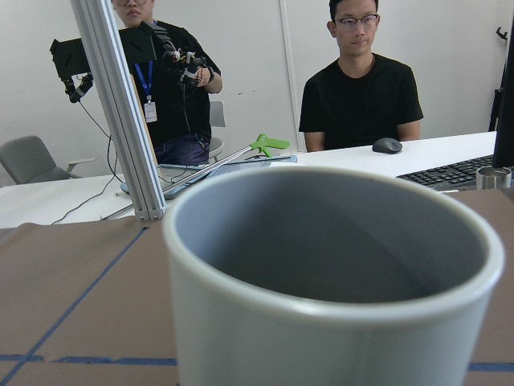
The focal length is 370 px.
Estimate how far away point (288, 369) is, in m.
0.09
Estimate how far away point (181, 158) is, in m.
1.63
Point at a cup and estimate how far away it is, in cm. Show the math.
Position in the image: (491, 177)
Edge pixels: (493, 167), (493, 187)
Size in pixels = 187 − 167 = 20 px
True size ≈ 3.9 cm
Distance = focal length × true size ÷ size in pixels = 370 × 3.9 ÷ 20 = 72.2 cm
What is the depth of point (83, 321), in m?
0.53
